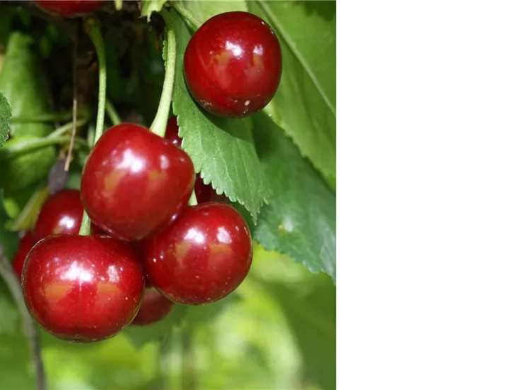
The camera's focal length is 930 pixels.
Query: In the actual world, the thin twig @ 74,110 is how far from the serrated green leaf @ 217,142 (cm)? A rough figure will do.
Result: 4
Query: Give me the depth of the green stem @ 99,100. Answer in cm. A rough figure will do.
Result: 17
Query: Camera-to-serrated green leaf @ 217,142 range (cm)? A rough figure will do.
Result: 17
